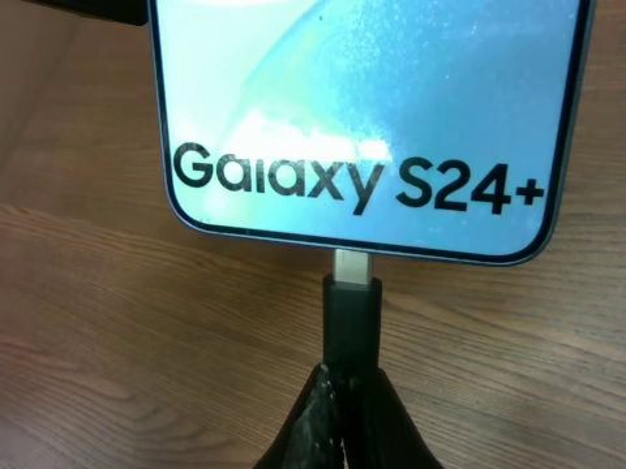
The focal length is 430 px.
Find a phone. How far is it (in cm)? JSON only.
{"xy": [367, 116], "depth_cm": 7.3}
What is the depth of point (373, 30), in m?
0.070
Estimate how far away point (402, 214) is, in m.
0.077
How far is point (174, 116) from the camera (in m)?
0.079
